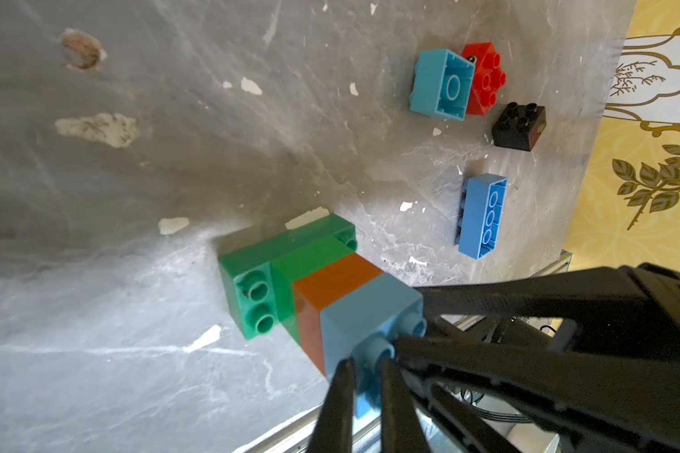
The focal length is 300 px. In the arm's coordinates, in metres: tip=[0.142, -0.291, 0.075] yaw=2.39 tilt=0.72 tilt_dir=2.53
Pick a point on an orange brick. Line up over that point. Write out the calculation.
Orange brick: at (336, 280)
Where the gripper would land: (322, 335)
Offset right in the image ≈ 0.015 m
Offset up in the image ≈ 0.011 m
Image right, in the arm's axes = (cos(yaw), sin(yaw)) = (cos(2.39), sin(2.39)) = (-0.731, 0.683)
Image up, in the arm's axes = (-sin(yaw), cos(yaw)) = (-0.683, -0.731)
Move = offset right · image right + offset up · image up = 0.015 · (-0.731, 0.683) + 0.011 · (-0.683, -0.731) = (-0.018, 0.002) m
New position = tip + move = (0.142, -0.291) + (-0.018, 0.002) = (0.124, -0.289) m
Length of the move = √((-0.018)² + 0.002²) = 0.018 m
Lined up already (within 0.02 m)? 0.018 < 0.02, so yes
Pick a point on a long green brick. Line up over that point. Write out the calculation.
Long green brick: at (255, 297)
Where the gripper would land: (322, 335)
Offset right in the image ≈ -0.010 m
Offset up in the image ≈ 0.000 m
Image right, in the arm's axes = (cos(yaw), sin(yaw)) = (cos(2.39), sin(2.39)) = (-0.731, 0.683)
Image up, in the arm's axes = (-sin(yaw), cos(yaw)) = (-0.683, -0.731)
Move = offset right · image right + offset up · image up = -0.010 · (-0.731, 0.683) + 0.000 · (-0.683, -0.731) = (0.007, -0.007) m
New position = tip + move = (0.142, -0.291) + (0.007, -0.007) = (0.149, -0.298) m
Length of the move = √(0.007² + (-0.007)²) = 0.010 m
Lined up already (within 0.02 m)? 0.010 < 0.02, so yes
